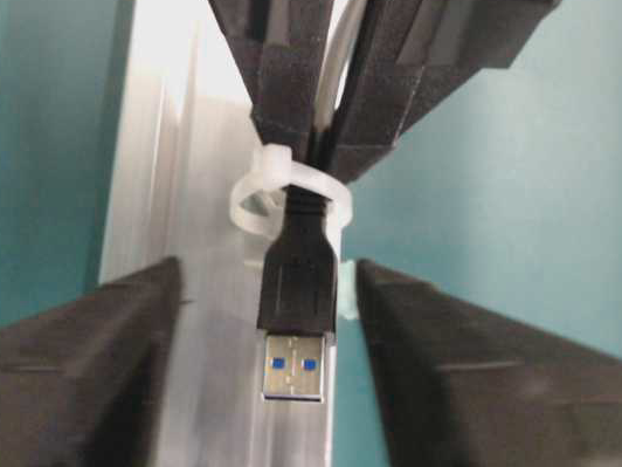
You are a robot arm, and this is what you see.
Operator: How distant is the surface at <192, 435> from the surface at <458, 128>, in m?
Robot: 0.122 metres
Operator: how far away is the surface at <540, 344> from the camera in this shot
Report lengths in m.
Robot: 0.096 metres
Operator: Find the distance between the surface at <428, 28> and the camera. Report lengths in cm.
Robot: 11.1 centimetres
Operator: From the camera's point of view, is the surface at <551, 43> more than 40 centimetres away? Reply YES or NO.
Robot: NO
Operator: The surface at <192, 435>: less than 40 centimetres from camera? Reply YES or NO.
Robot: YES
